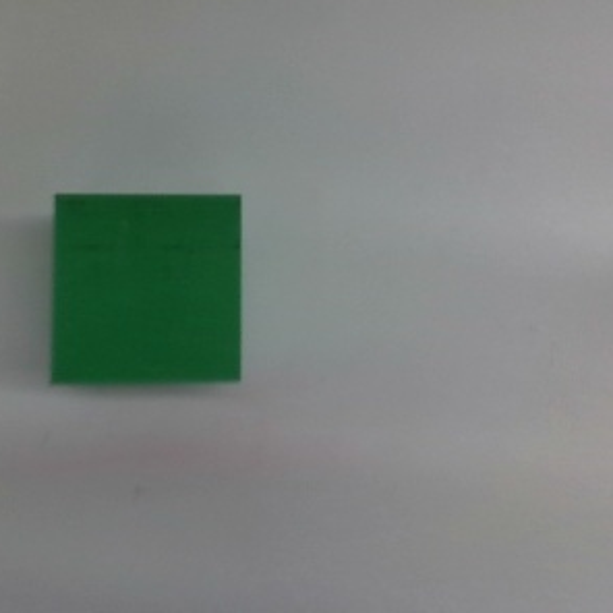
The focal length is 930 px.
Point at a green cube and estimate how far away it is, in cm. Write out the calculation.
Location: (146, 319)
Opposite edges: (146, 195), (146, 382)
Apparent size = 382 - 195 = 187 px
True size ~ 4.9 cm
Depth = focal length * true size / apparent size = 930 * 4.9 / 187 = 24.4 cm
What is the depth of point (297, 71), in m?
0.293
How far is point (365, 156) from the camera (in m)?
0.293
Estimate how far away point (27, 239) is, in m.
0.283
